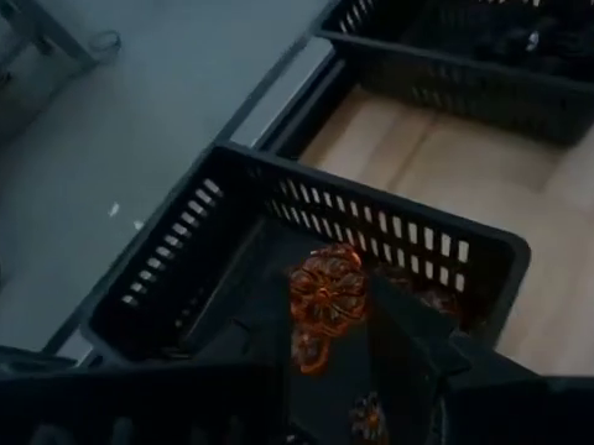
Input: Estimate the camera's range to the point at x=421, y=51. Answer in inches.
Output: about 7.3 in
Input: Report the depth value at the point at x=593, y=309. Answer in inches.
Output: about 6.2 in
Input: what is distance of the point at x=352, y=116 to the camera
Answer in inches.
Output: about 10.0 in
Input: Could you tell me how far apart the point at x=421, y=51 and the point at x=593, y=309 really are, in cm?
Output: about 13.5 cm
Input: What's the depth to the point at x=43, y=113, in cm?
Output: about 217.0 cm
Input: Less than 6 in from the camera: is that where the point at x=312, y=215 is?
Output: no
